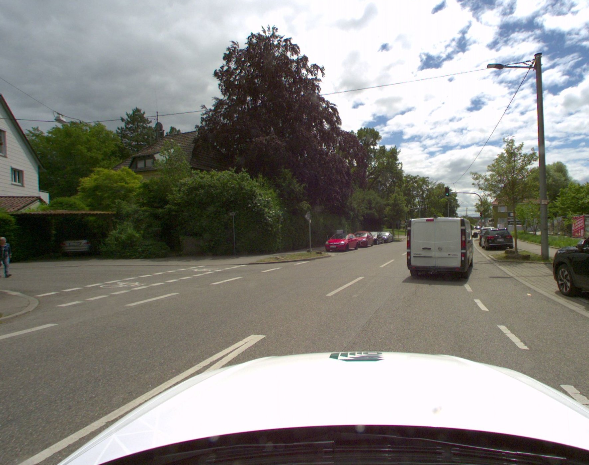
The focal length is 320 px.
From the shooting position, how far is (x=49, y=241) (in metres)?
24.3

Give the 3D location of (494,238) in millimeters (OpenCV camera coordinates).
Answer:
(13159, 382, 19226)

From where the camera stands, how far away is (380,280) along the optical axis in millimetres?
9436

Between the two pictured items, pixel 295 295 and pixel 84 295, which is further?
pixel 84 295

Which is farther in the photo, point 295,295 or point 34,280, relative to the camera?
point 34,280

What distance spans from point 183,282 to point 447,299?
8881 mm

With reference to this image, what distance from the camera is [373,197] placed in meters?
43.1

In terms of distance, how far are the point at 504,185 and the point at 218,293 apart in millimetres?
14149

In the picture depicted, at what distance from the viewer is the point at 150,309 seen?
7694 millimetres

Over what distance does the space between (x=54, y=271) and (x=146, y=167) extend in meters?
16.8

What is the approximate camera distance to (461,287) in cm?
798

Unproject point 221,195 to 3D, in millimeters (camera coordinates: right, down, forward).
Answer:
(-4623, -2469, 22869)

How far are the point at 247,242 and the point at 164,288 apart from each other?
11881 mm

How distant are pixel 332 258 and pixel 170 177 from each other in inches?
548

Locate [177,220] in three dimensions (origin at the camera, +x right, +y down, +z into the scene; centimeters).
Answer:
(-740, -79, 2294)

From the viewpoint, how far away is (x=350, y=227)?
37.7 metres

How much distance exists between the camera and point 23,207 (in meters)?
24.7

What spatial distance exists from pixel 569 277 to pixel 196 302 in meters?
8.44

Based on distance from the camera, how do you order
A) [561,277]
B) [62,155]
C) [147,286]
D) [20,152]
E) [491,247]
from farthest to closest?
1. [62,155]
2. [20,152]
3. [491,247]
4. [147,286]
5. [561,277]

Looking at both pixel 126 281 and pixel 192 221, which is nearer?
pixel 126 281

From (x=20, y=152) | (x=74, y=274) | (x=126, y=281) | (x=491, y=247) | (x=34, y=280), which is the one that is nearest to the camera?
(x=126, y=281)

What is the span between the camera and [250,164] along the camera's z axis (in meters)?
27.0

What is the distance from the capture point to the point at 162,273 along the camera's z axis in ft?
48.2
